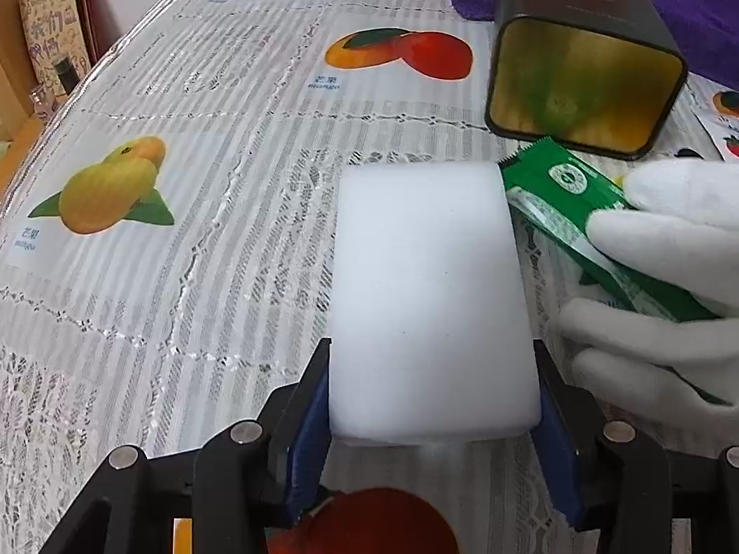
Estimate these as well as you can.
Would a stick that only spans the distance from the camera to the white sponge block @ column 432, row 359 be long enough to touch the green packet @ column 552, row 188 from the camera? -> No.
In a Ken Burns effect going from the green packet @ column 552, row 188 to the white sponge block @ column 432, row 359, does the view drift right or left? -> Left.
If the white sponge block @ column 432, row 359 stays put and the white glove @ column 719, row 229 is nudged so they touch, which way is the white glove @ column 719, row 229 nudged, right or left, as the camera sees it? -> Left.
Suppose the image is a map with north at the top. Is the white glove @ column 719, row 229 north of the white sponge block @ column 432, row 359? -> Yes.
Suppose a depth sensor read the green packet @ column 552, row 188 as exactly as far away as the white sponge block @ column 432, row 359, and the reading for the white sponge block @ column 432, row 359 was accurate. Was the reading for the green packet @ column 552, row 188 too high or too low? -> Too low.
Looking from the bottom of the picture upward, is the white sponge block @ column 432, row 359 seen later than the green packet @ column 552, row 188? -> No.
